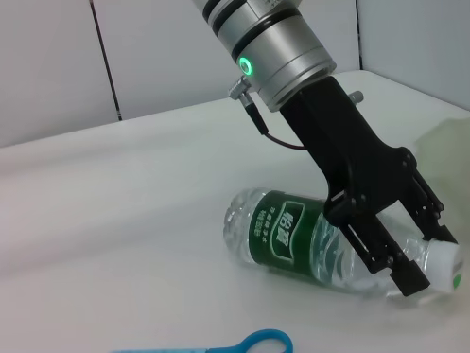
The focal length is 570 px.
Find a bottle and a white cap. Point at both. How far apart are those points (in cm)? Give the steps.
Bottle: pixel (274, 229), depth ≈ 41.9 cm
White cap: pixel (444, 255), depth ≈ 38.1 cm
Gap in the image plane ≈ 11.6 cm
Depth gap = 41.9 − 38.1 = 3.8 cm
Straight-line distance = √(gap in the image plane² + depth gap²) = √(11.6² + 3.8²) = 12.2 cm
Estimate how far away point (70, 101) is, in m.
0.840
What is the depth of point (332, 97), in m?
0.360
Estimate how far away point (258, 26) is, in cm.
36.1
